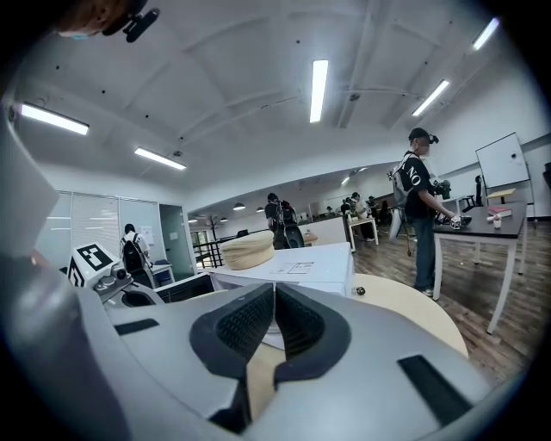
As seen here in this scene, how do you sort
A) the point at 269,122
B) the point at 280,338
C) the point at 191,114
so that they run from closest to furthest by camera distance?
the point at 280,338
the point at 191,114
the point at 269,122

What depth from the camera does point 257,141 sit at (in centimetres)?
348.5

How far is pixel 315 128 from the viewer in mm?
3183

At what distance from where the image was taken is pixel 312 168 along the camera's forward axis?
325.2 centimetres

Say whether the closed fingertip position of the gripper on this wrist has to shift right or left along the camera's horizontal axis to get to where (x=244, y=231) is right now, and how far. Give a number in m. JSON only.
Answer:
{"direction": "left", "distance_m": 0.792}

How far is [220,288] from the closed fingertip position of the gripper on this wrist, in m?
0.410

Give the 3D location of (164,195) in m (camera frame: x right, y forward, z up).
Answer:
(-3.464, 3.352, 0.775)

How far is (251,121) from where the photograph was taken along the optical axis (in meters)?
2.862

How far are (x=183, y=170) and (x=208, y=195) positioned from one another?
1.392 meters

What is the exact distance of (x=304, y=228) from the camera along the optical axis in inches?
126.89

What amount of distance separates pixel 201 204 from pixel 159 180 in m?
1.606

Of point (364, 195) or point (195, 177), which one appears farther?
point (364, 195)

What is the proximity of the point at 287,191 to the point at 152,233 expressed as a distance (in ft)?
16.082

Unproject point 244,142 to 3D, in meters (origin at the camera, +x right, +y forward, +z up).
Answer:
(-0.876, 3.554, 2.335)

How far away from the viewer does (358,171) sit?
15.358 feet

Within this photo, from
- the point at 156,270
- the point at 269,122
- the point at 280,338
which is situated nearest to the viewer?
the point at 280,338

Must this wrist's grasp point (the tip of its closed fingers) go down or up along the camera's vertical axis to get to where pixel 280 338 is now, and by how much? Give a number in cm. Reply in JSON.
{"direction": "down", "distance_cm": 29.6}

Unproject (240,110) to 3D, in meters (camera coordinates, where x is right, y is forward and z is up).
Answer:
(-0.769, 2.445, 2.524)

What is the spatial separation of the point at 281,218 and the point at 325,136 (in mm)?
2905

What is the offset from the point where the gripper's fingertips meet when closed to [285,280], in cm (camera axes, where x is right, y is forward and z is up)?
(3.1, 15.0, -7.4)

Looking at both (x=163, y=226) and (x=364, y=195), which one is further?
(x=364, y=195)

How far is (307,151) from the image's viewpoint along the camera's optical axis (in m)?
3.262

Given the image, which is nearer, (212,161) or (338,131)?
(338,131)

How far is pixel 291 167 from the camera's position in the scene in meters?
3.351

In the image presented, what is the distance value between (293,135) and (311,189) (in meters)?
2.321

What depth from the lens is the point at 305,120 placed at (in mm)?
2961

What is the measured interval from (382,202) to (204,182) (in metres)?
6.952
